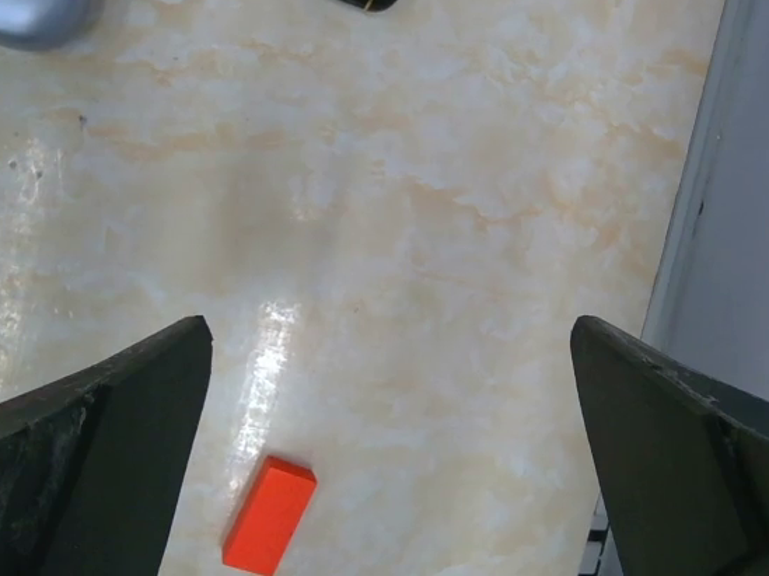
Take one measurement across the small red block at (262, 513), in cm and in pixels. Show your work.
Real size ≈ 2.9 cm
Edges: (241, 504), (296, 529)
Size in pixels = √((296 - 241)² + (529 - 504)²) = 60 px
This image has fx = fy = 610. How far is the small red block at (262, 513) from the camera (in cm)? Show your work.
Depth = focal length × real size / size in pixels = 610 × 2.9 / 60 = 29.5 cm
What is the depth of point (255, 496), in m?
0.281
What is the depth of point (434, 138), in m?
0.305
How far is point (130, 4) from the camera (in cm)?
25.3
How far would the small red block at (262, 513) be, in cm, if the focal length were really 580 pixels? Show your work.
Depth = focal length × real size / size in pixels = 580 × 2.9 / 60 = 28.0 cm
